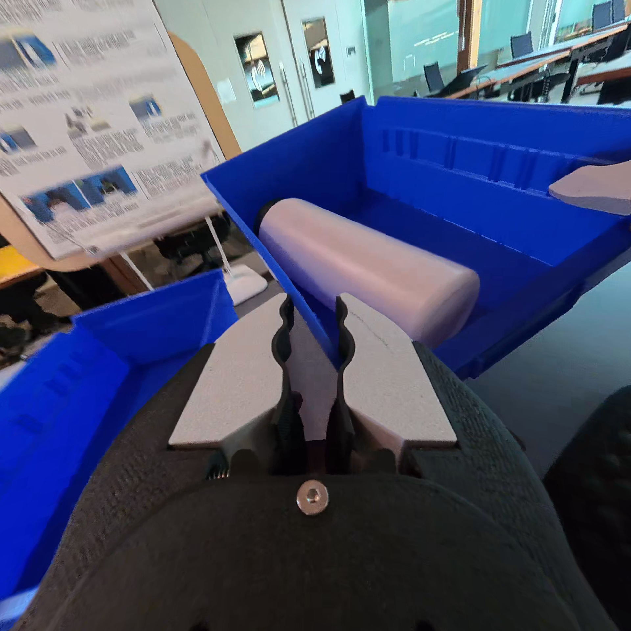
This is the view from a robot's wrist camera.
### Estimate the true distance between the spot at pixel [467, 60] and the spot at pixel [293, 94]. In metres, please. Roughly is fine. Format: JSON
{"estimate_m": 2.4}

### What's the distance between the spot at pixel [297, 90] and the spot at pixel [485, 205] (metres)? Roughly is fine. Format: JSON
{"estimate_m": 5.3}

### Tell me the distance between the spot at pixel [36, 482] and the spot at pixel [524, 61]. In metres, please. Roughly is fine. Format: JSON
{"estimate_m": 4.8}

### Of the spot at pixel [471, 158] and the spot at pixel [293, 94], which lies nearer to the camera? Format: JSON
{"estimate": "spot at pixel [471, 158]"}

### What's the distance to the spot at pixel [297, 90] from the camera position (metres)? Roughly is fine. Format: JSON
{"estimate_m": 4.2}

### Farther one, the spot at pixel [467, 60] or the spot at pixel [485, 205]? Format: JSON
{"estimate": "spot at pixel [467, 60]"}

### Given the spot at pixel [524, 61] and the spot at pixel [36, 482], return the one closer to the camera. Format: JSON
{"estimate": "spot at pixel [36, 482]"}

